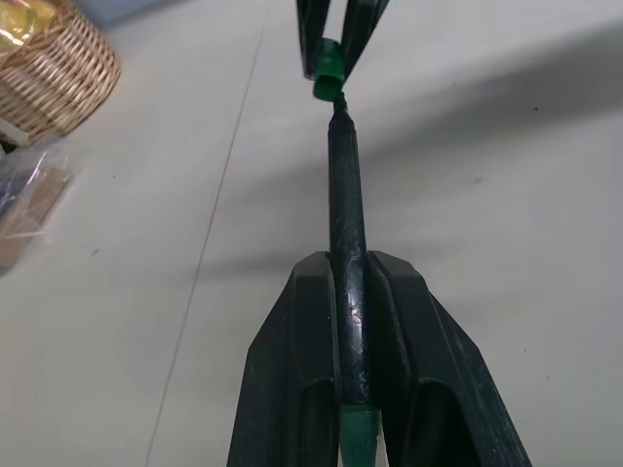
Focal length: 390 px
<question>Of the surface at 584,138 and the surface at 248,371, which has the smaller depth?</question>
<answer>The surface at 248,371</answer>
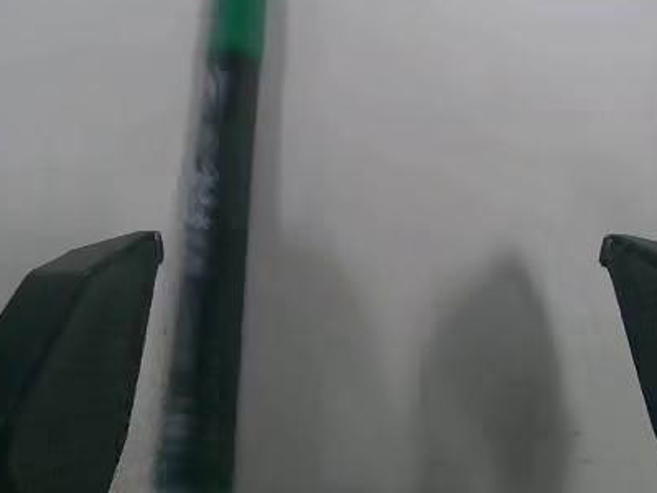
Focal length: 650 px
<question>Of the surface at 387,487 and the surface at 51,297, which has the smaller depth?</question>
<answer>The surface at 51,297</answer>
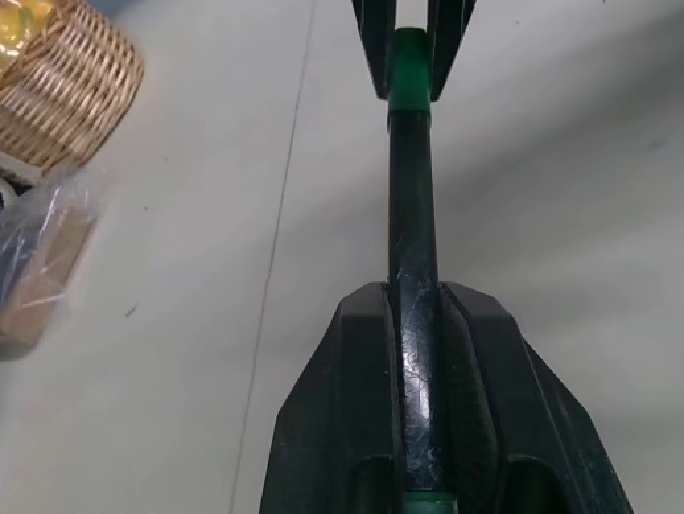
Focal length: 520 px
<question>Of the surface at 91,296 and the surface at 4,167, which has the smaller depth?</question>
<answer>The surface at 91,296</answer>
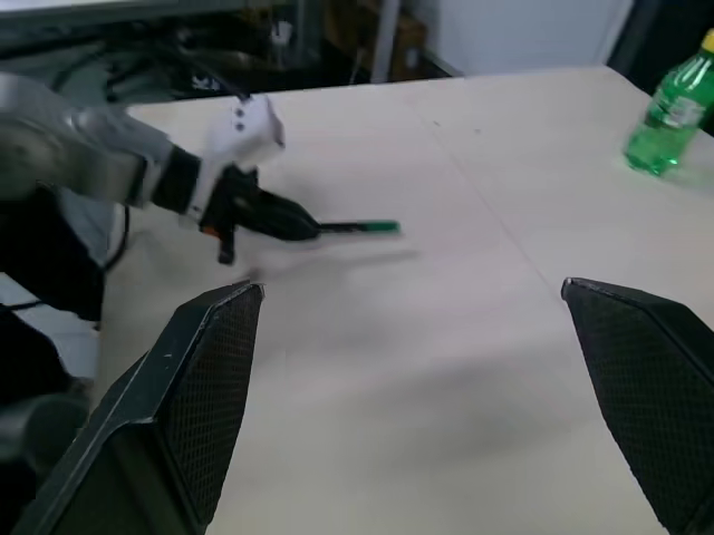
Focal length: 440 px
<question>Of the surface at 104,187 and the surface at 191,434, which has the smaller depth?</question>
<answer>The surface at 191,434</answer>
